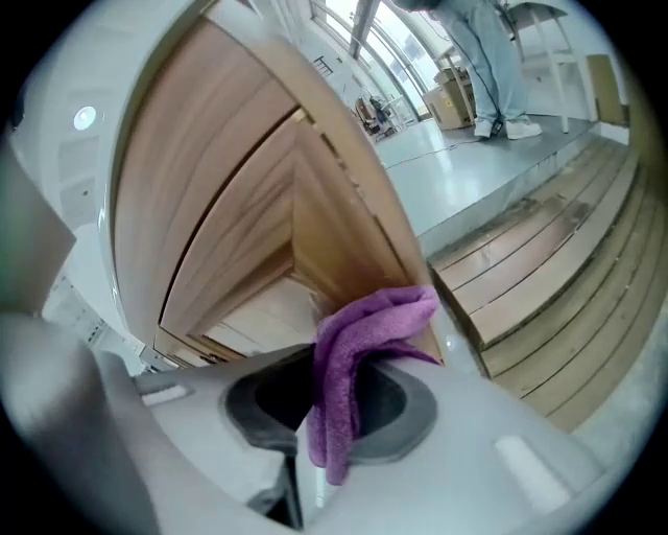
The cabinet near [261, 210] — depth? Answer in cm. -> 8.1 cm.
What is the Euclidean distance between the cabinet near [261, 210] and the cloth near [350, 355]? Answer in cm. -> 9.4 cm.
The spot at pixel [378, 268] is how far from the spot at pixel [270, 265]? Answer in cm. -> 7.3 cm.
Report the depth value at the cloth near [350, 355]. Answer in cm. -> 7.8 cm.
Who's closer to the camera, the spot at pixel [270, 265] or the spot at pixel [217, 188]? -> The spot at pixel [217, 188].
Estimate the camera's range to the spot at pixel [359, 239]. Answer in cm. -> 9.3 cm.
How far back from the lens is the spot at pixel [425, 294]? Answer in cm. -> 8.9 cm.
